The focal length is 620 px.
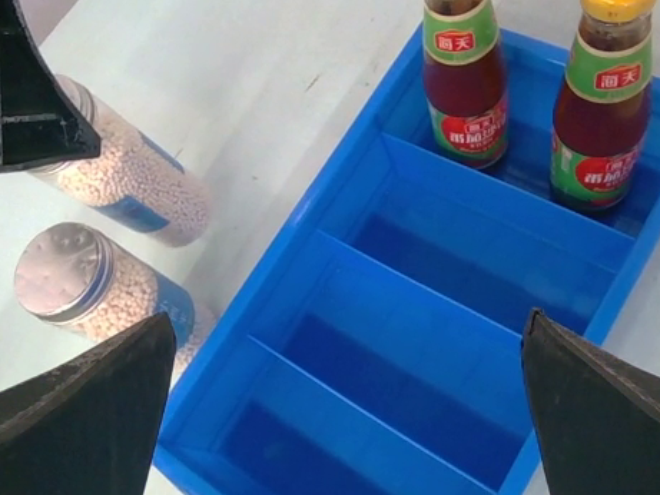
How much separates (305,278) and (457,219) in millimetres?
118

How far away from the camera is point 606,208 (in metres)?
0.400

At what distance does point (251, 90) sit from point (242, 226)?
0.135 m

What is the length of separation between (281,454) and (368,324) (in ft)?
0.351

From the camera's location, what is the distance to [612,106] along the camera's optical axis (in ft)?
1.027

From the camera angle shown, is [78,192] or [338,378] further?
[338,378]

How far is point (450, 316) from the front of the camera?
1.275ft

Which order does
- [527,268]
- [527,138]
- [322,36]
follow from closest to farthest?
[527,268] → [527,138] → [322,36]

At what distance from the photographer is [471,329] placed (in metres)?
0.383

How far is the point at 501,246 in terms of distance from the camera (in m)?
0.429

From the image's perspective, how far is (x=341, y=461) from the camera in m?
0.405

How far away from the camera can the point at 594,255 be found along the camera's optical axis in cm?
39.3

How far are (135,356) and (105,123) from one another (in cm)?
27.6

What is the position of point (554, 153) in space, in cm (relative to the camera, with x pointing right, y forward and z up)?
(13.9, 37.9, 5.8)

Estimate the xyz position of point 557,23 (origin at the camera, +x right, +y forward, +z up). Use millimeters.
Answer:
(184, 495, 181)

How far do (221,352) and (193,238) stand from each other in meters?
0.111

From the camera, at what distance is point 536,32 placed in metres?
0.497

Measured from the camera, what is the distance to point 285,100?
1.781 feet

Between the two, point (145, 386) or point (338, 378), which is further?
point (338, 378)

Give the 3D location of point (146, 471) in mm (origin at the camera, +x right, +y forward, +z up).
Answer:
(-38, 129, -47)

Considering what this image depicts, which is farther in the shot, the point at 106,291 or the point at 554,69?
the point at 554,69

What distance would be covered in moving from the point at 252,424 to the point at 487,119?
25.9 centimetres

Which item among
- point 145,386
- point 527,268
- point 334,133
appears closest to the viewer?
point 145,386
